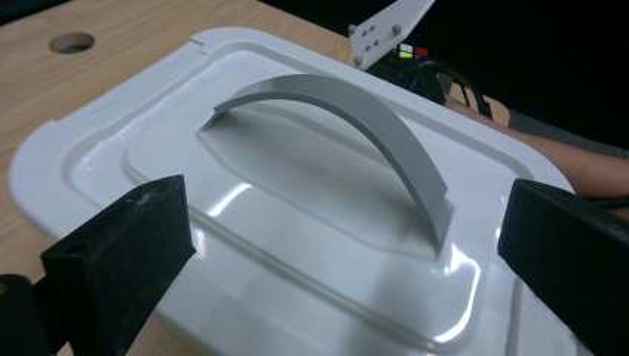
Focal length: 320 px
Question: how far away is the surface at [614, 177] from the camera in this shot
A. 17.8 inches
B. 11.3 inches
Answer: B.

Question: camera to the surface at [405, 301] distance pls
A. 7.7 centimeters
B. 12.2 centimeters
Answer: B.

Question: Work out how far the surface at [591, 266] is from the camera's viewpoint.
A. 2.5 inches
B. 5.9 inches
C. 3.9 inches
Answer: A.

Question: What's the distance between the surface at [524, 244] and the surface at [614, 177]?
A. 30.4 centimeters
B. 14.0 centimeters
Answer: A.

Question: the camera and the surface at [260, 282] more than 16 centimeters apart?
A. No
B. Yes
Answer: A.

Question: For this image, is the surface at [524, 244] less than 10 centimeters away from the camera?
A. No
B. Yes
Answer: B.

